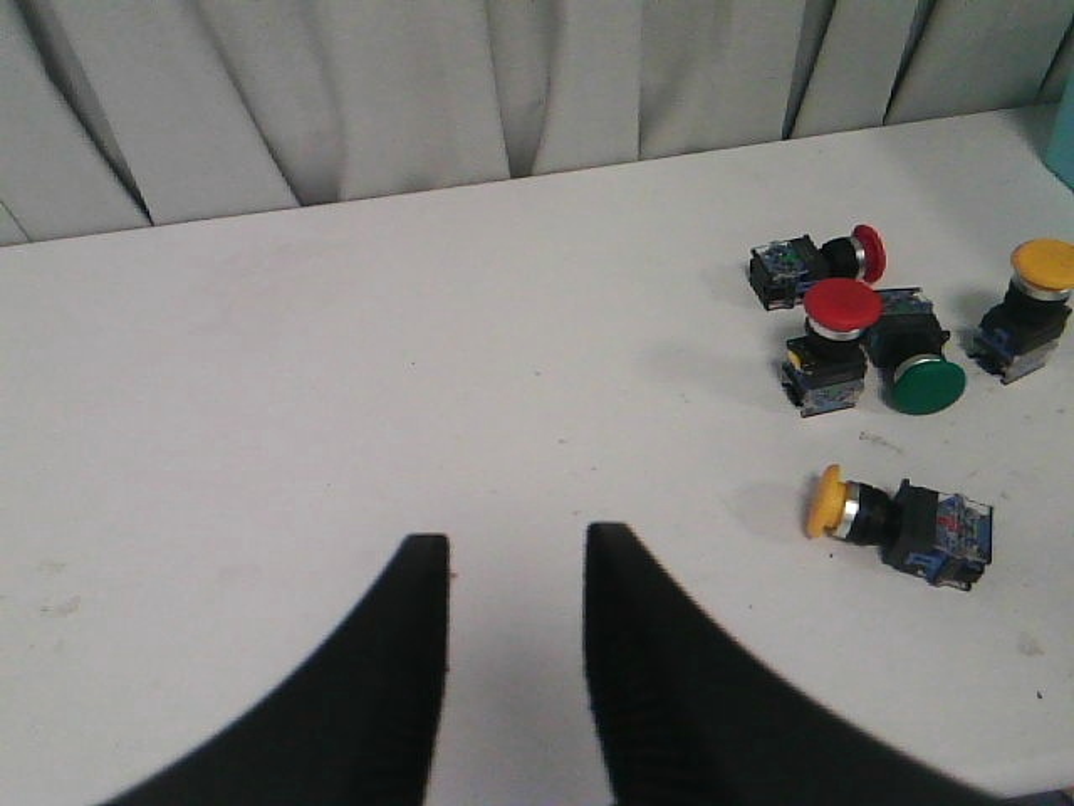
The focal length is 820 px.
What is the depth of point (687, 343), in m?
0.511
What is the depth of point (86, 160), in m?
0.567
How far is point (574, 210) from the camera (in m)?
0.607
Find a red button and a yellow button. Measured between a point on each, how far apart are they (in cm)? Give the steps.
Red button: pixel (841, 303), depth ≈ 42.3 cm
Yellow button: pixel (1042, 261), depth ≈ 43.4 cm
Offset in the image plane ≈ 11.1 cm
Depth offset = 43.4 - 42.3 = 1.1 cm
Distance = √(offset in the image plane² + depth offset²) = √(11.1² + 1.1²) = 11.2 cm
